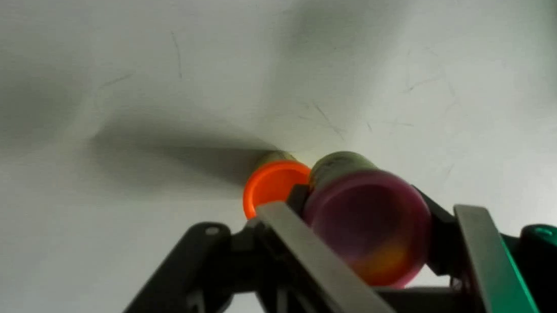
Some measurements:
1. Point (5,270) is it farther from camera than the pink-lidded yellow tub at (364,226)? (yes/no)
Yes.
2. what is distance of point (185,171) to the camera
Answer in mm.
Roughly 278 millimeters from the viewpoint.
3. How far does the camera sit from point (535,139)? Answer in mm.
Maybe 288 millimeters.
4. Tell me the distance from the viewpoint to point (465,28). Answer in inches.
It's 10.4 inches away.
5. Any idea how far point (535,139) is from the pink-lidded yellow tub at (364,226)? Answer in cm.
They're about 23.2 centimeters apart.
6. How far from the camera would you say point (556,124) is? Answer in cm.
That's 28.5 centimeters.
